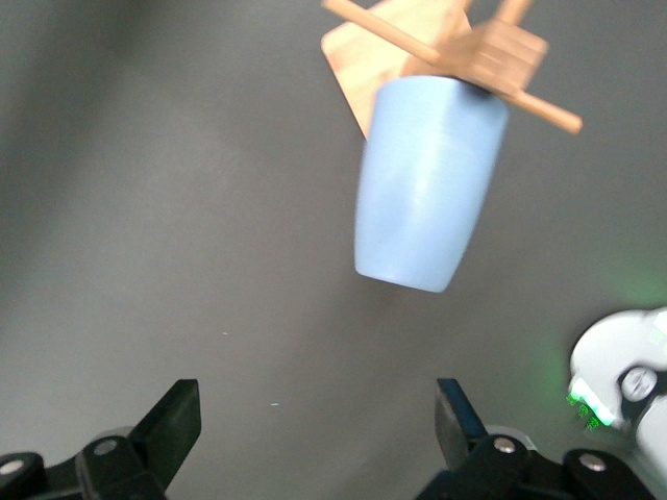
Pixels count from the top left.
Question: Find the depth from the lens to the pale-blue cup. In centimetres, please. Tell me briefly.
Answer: 20.7cm or so.

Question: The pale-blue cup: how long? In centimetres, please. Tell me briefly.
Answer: That's around 11.0cm.

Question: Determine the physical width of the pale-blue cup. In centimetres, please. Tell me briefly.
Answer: The pale-blue cup: about 7.2cm.

